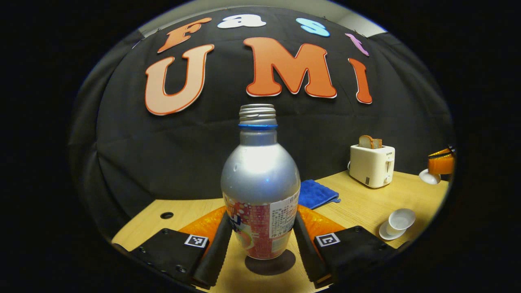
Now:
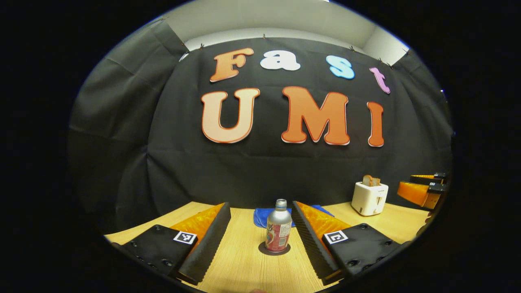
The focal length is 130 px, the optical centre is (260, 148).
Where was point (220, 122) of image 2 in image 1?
[164, 90]
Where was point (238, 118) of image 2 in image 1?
[186, 79]
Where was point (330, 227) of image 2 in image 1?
on the gripper
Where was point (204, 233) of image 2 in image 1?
on the gripper
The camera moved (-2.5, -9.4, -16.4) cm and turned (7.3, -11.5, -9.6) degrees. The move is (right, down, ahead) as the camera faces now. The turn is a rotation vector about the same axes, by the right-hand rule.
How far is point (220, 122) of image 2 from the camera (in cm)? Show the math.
In image 1: (164, 90)
Lens distortion: too large to triangulate
Depth ≈ 54.9 cm
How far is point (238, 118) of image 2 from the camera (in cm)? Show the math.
In image 1: (186, 79)
Lens distortion: too large to triangulate
Depth ≈ 54.6 cm
